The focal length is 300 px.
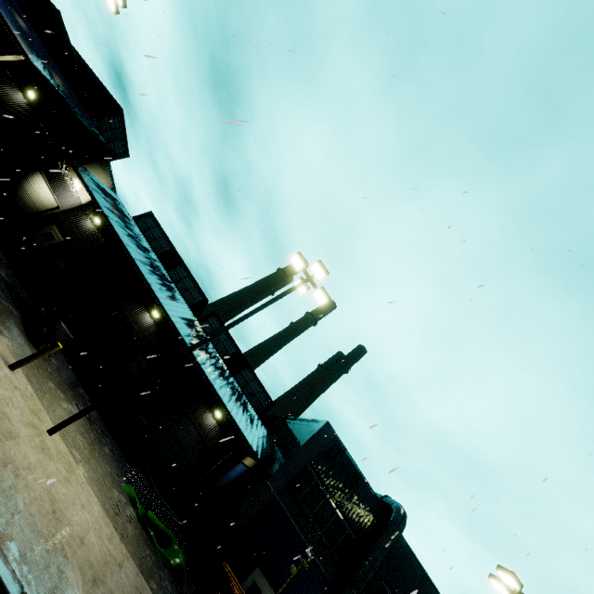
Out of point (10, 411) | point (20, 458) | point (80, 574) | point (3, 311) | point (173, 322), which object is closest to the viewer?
point (80, 574)

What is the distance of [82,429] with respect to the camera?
1155 cm

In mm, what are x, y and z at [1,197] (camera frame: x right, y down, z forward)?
(-20000, -6750, 20094)

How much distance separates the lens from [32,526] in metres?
5.12

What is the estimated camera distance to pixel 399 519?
18.1 meters

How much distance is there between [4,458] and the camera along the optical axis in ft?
17.9

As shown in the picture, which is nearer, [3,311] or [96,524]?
[96,524]

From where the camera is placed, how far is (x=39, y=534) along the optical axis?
5.17 metres

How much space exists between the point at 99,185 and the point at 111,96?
22.6 feet

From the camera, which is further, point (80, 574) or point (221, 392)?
point (221, 392)

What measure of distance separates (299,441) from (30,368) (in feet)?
47.6

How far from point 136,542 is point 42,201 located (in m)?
24.1

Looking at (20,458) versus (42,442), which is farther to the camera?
(42,442)

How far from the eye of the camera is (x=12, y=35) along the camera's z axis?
1432cm

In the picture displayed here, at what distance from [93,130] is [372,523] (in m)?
30.9

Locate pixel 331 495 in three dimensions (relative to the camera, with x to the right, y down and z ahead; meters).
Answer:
(2.11, 12.02, 18.02)

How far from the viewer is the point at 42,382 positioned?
10.3 meters

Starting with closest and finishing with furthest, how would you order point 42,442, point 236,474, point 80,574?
point 80,574
point 42,442
point 236,474

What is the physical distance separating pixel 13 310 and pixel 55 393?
4172 millimetres

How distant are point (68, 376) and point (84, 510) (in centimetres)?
919

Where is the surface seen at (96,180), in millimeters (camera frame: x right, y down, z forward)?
(-15194, -8849, 22562)

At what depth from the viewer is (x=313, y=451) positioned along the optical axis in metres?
18.2

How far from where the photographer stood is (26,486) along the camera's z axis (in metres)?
5.61
